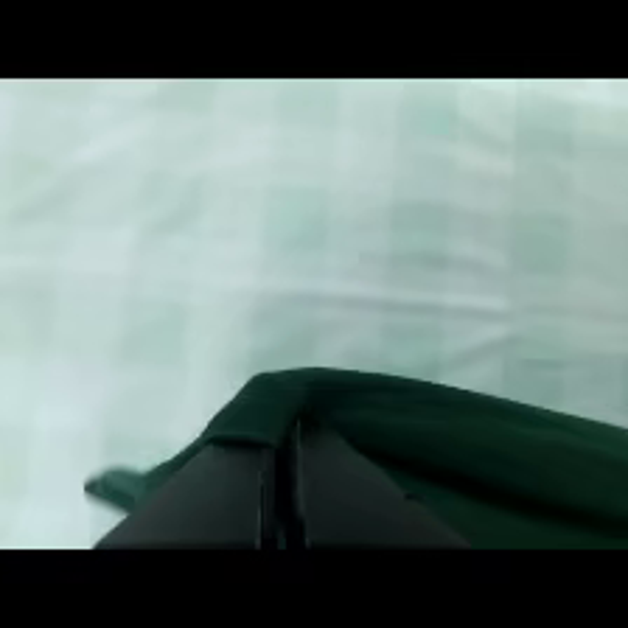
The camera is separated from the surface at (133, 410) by 16.0 inches.
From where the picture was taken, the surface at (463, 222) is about 17.3 inches away.
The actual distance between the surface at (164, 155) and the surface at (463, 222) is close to 7.8 inches.
